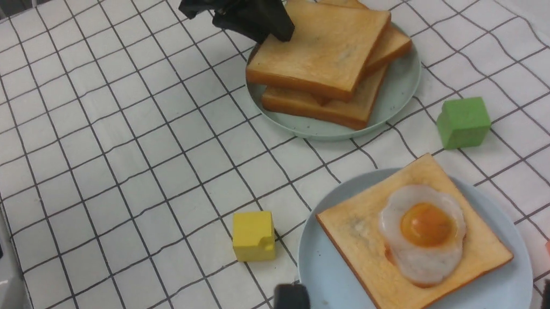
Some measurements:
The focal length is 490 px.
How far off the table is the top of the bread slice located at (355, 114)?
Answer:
1 in
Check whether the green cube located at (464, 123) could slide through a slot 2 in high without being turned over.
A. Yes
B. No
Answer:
A.
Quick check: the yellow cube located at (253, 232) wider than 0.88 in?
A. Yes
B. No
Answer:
A.
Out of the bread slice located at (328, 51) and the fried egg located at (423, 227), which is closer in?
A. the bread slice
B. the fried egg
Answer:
B.
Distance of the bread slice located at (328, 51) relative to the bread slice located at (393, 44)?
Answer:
3 in
